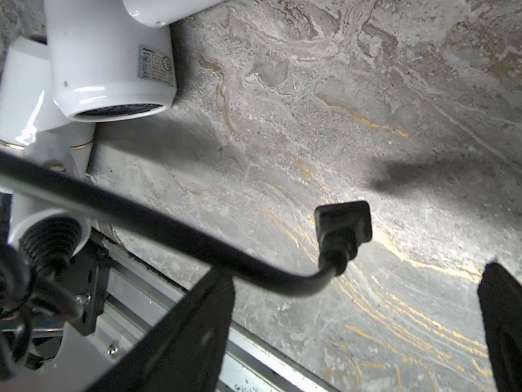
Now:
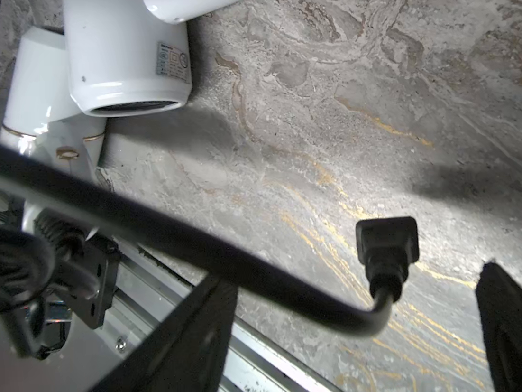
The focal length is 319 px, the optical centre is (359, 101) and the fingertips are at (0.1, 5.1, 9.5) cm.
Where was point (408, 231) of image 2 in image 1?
[360, 213]
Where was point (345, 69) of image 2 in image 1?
[324, 66]
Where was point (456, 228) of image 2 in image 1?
[434, 216]
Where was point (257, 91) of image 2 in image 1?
[240, 91]
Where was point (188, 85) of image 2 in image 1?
[172, 88]
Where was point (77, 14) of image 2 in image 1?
[59, 20]
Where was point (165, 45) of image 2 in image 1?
[147, 49]
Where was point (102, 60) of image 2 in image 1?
[84, 65]
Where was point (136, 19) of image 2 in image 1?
[118, 24]
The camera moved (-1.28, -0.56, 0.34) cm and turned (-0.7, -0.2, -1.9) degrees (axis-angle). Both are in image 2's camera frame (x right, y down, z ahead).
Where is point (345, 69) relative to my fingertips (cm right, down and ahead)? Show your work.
In image 1: (324, 66)
Lens distortion: small
Without the rotation = (324, 66) rotated by (0.7, 0.2, 1.9) degrees = (326, 61)
Disparity in x = 326 - 345 = -19 px
Pixels from centre = 326 - 359 = -33 px
Depth = (focal length * move right - pixels from centre * move ahead) / disparity = (319 * (-1.28) - (-33) * 0.34) / (-19) = (-408.32 - (-11.22)) / (-19) = -397.1 / (-19) = 20.9 cm
Right of the camera = (x - centre x) * depth / focal length = (345 - 359) * 20.9 / 319 = -0.9 cm
Down from the camera = (y - centre y) * depth / focal length = (69 - 101) * 20.9 / 319 = -2.1 cm
Offset = (right, down, depth) - fingertips = (-0.9, -2.1, 20.9) - (0.1, 5.1, 9.5) = (-1.0, -7.2, 11.4) cm
Between the fingers? no
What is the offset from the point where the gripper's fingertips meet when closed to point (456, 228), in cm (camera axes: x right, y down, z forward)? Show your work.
In image 1: (434, 216)
Lens distortion: small
Without the rotation = (434, 216) rotated by (0.7, 0.2, 1.9) degrees = (431, 214)
Disparity in x = 431 - 456 = -25 px
Pixels from centre = 431 - 359 = 72 px
Depth = (focal length * move right - pixels from centre * move ahead) / disparity = (319 * (-1.28) - 72 * 0.34) / (-25) = (-408.32 - 24.48) / (-25) = -432.8 / (-25) = 17.3 cm
Right of the camera ~ 5.3 cm
Down from the camera ~ 6.4 cm
Offset = (right, down, depth) - fingertips = (5.3, 6.4, 17.3) - (0.1, 5.1, 9.5) = (5.2, 1.3, 7.8) cm
Between the fingers? no
